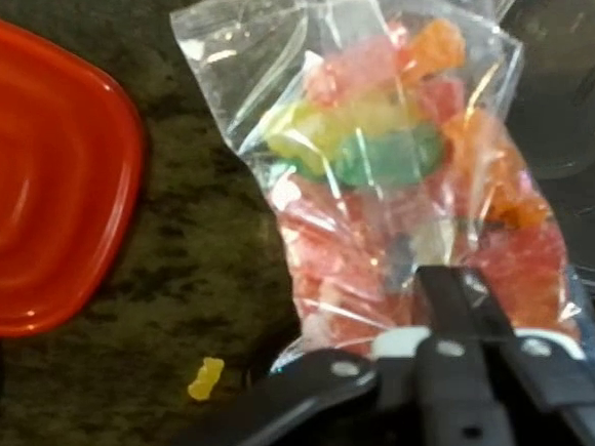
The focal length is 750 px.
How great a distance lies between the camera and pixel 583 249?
354 mm

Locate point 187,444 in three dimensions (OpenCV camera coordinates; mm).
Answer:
(-15, 30, 101)

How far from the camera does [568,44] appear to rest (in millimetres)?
373

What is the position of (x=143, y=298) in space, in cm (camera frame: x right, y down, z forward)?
(-8.5, 4.2, 41.2)

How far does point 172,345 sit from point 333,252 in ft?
0.91

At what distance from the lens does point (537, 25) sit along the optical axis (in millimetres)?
367

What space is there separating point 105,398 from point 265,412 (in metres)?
0.36

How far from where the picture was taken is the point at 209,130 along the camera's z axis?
37.5cm

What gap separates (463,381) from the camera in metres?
0.12

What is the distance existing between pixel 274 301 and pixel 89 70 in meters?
0.16

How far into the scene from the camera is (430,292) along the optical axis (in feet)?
0.50

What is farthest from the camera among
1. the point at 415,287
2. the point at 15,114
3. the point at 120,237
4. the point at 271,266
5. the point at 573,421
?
the point at 271,266

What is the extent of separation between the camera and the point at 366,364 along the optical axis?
0.399 feet

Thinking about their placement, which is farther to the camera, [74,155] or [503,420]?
[74,155]

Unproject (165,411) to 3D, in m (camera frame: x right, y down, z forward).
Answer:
(-0.079, 0.113, 0.448)

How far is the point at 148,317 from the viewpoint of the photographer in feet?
1.37

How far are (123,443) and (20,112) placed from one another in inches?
8.42

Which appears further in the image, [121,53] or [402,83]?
[121,53]

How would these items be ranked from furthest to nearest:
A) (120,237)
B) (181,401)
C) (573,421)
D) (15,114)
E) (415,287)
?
(181,401) > (120,237) > (15,114) > (415,287) > (573,421)

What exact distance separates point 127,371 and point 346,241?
0.29 metres

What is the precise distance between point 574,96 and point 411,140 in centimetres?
25.2

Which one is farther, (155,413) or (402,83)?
(155,413)

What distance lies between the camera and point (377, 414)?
0.392 feet
